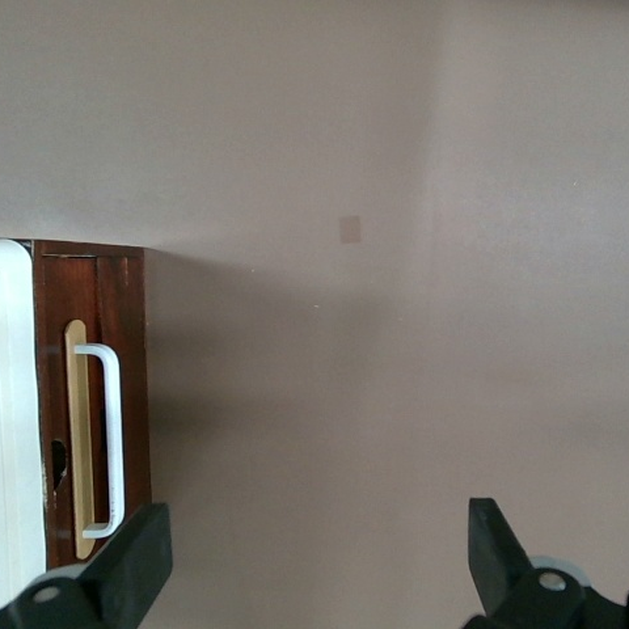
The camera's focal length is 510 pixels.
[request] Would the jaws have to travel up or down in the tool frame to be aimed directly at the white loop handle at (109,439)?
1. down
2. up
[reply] 1
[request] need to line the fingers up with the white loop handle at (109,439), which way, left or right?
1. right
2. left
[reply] 2
